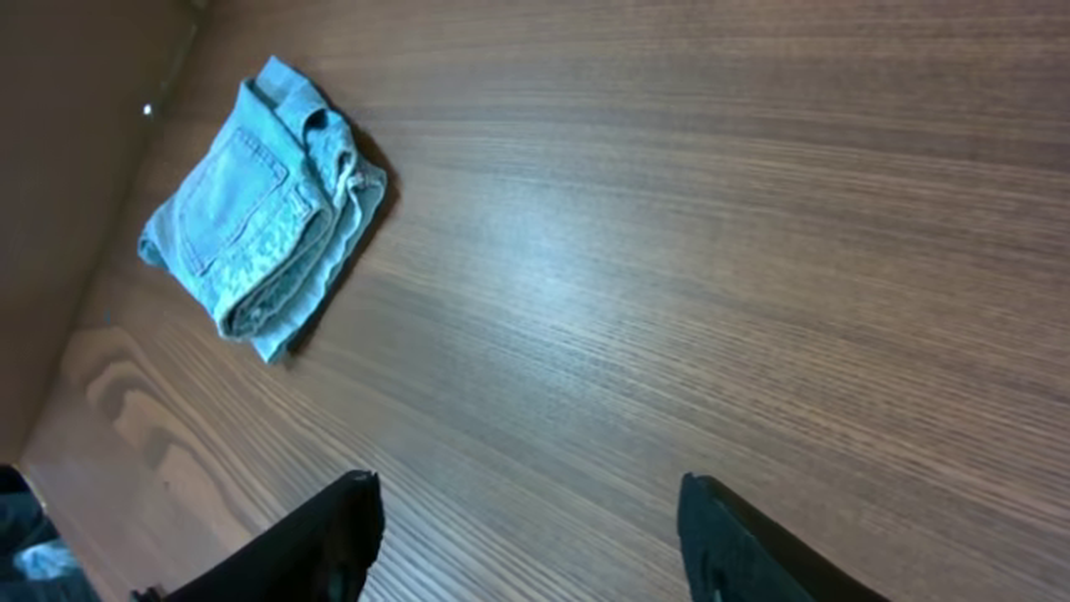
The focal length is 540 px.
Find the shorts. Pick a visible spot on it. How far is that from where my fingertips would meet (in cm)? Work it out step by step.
Where the fingertips would meet: at (528, 498), depth: about 9.5 cm
Shorts: at (268, 211), depth: about 48.7 cm
Forward = object depth - fingertip depth = 48.7 - 9.5 = 39.2 cm
Right of the fingertips: about -23.5 cm
Down from the fingertips: about -11.4 cm
Total distance = sqrt(forward^2 + right^2 + down^2) = sqrt(39.2^2 + (-23.5)^2 + (-11.4)^2) = 47.1 cm
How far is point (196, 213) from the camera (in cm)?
54.0
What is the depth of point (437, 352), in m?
0.396
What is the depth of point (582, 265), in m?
0.353
